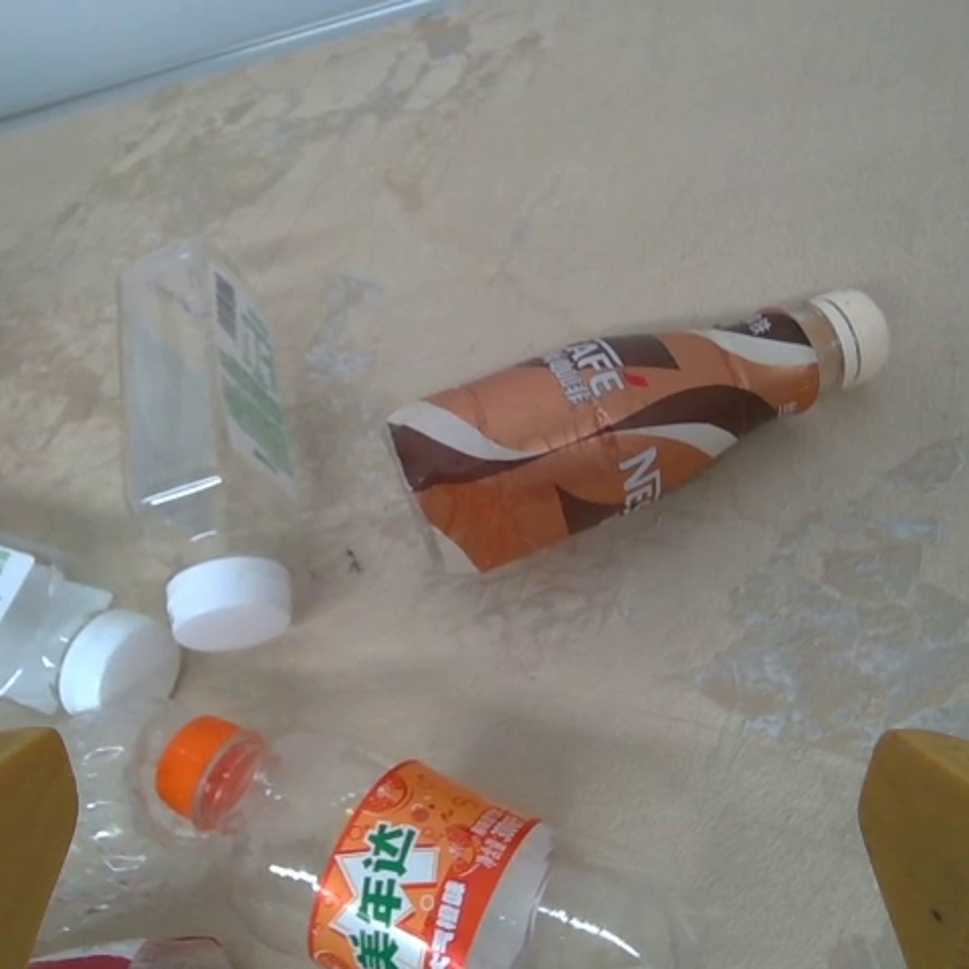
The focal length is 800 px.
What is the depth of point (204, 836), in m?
0.245
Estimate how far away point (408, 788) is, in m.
0.210
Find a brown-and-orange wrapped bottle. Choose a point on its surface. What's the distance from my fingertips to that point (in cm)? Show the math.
Where the fingertips would meet: at (465, 766), depth ≈ 9.4 cm
Brown-and-orange wrapped bottle: at (616, 435), depth ≈ 23.7 cm
Ahead = object depth − fingertip depth = 23.7 − 9.4 = 14.3 cm
Right of the fingertips ≈ 4.6 cm
Down from the fingertips ≈ -4.7 cm
Total distance = √(ahead² + right² + down²) = √(14.3² + 4.6² + (-4.7)²) = 15.7 cm
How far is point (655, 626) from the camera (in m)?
0.260
